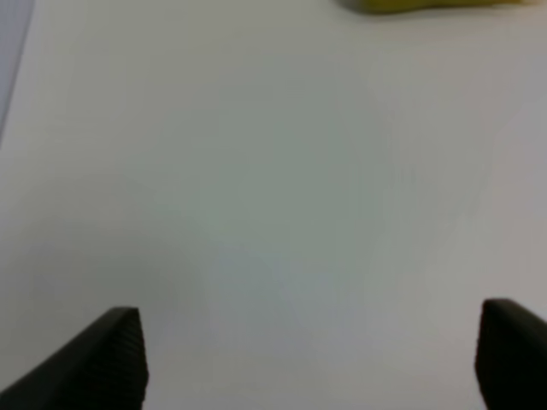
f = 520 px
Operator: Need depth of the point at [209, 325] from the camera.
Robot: Its depth is about 36.5cm.
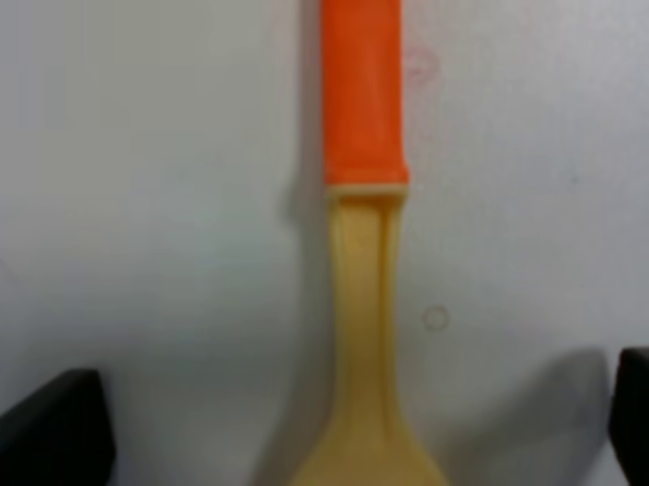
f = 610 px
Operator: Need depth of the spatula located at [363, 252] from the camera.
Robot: Its depth is about 12.4cm.
